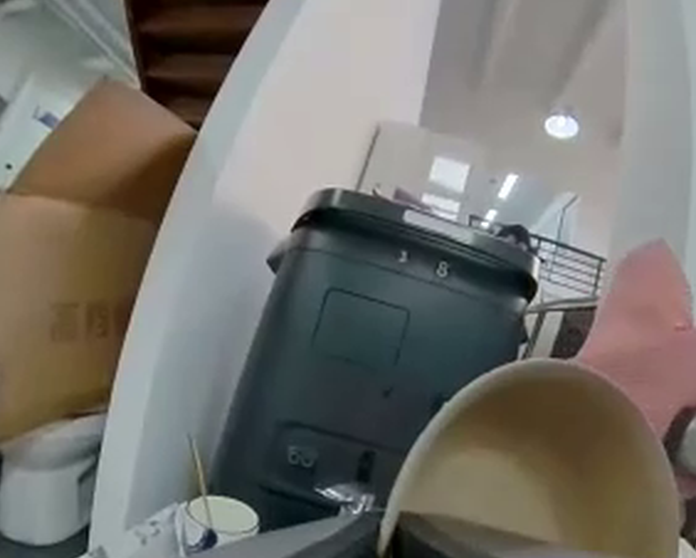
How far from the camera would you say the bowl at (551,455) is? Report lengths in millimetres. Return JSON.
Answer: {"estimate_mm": 114}
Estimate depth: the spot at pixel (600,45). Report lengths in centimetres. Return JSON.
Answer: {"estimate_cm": 302.5}
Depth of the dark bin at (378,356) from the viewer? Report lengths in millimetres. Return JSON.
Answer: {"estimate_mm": 651}
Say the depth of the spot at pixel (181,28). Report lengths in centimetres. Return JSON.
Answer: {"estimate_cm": 182.6}
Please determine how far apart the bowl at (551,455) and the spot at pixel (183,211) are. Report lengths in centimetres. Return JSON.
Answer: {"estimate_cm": 77.8}
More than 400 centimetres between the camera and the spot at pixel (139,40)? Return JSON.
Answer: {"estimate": false}
